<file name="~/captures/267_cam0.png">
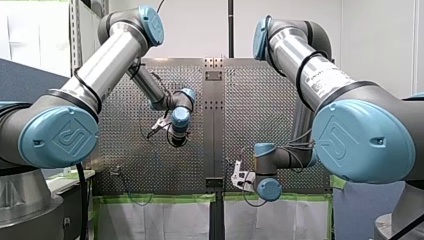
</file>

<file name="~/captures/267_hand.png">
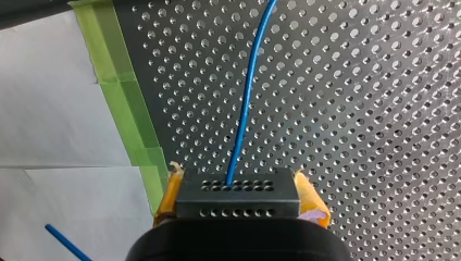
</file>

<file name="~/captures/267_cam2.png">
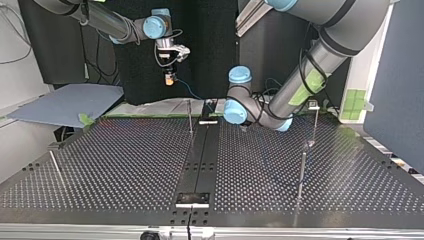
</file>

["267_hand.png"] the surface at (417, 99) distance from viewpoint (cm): 36.4
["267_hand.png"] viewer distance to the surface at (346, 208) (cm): 43.6
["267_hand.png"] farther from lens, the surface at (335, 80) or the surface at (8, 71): surface at (8, 71)
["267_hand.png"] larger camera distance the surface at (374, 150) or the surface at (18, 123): surface at (18, 123)
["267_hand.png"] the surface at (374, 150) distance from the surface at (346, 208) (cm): 9.1
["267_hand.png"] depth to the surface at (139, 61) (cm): 39.2
